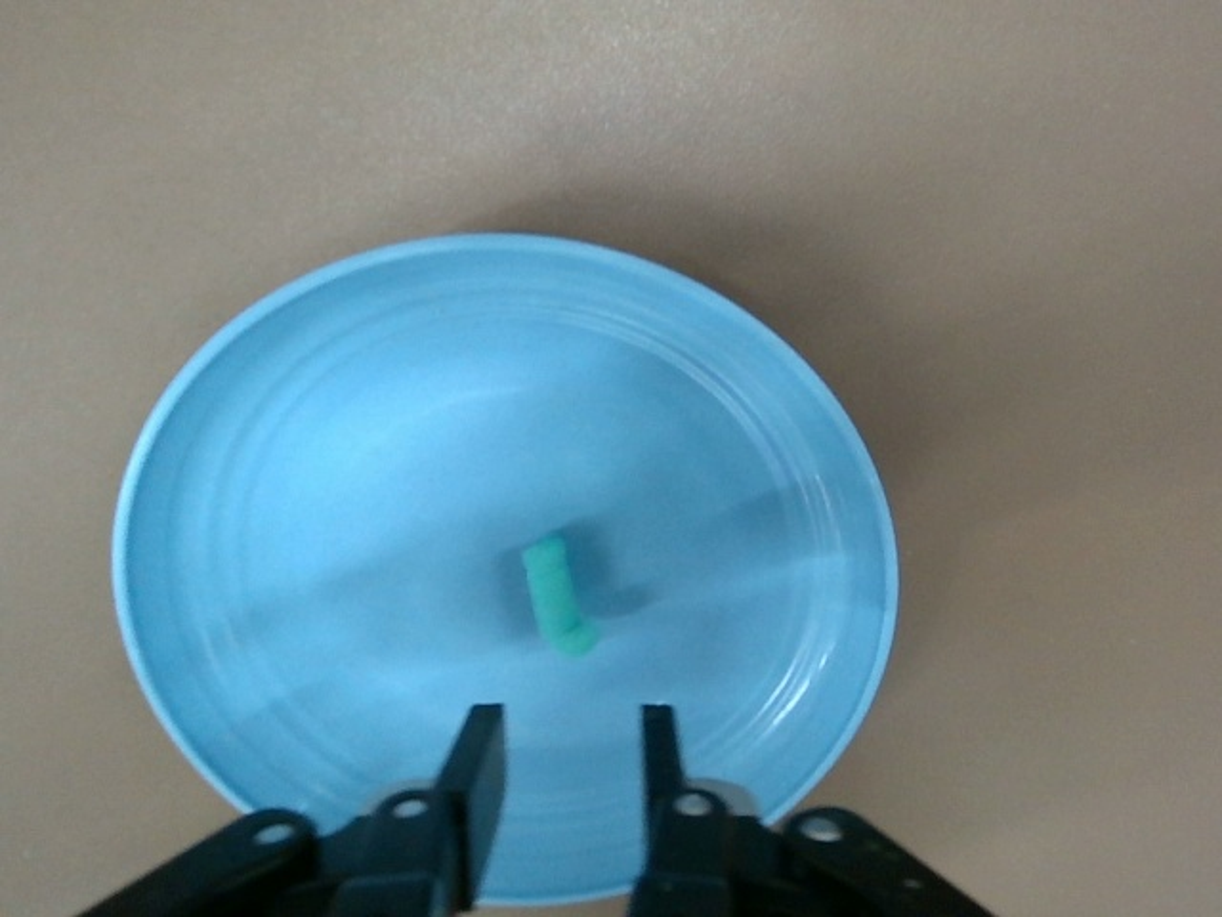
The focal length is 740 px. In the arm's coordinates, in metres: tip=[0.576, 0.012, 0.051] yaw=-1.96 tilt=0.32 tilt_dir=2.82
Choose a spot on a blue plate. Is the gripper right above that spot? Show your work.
Blue plate: at (430, 405)
Where the gripper would land: (575, 624)
Error right in the picture ≈ -0.034 m
Error up in the picture ≈ 0.063 m
Picture right, in the arm's axes = (cos(yaw), sin(yaw)) = (cos(-1.96), sin(-1.96)) = (-0.379, -0.925)
Picture up, in the arm's axes = (-sin(yaw), cos(yaw)) = (0.925, -0.379)
Move = error right * picture right + error up * picture up = -0.034 * (-0.379, -0.925) + 0.063 * (0.925, -0.379) = (0.071, 0.008) m
Target = tip + move = (0.576, 0.012) + (0.071, 0.008) = (0.647, 0.020) m
Distance to move = sqrt(0.071^2 + 0.008^2) = 0.071 m
Lined up (within 0.02 m)? 0.071 >= 0.02, so no
